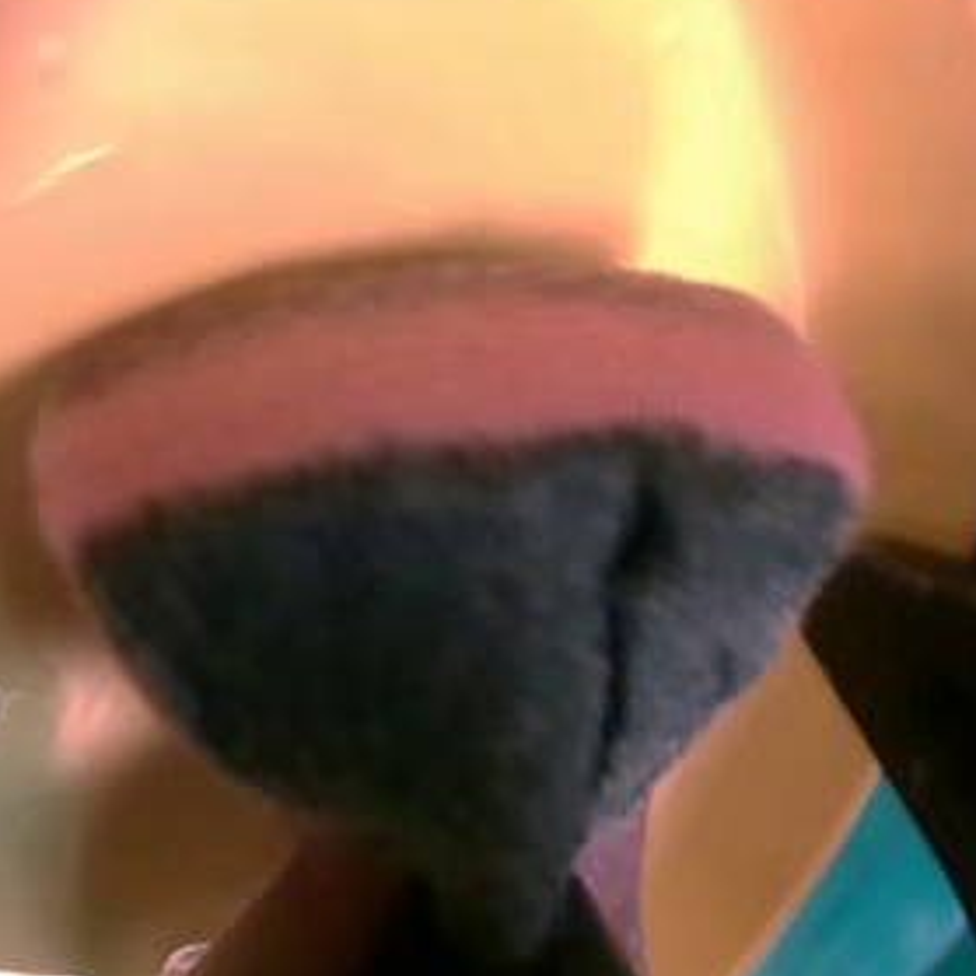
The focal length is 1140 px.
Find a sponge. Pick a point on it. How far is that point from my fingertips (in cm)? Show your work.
Where the fingertips would meet: pixel (478, 925), depth ≈ 9.5 cm
Sponge: pixel (453, 484), depth ≈ 8.6 cm
Ahead = object depth − fingertip depth = 8.6 − 9.5 = -0.9 cm
Right of the fingertips ≈ -0.2 cm
Down from the fingertips ≈ -3.7 cm
Distance = √(ahead² + right² + down²) = √((-0.9)² + (-0.2)² + (-3.7)²) = 3.8 cm
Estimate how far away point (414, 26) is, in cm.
8.7
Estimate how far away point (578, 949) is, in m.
0.076
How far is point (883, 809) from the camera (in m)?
0.204
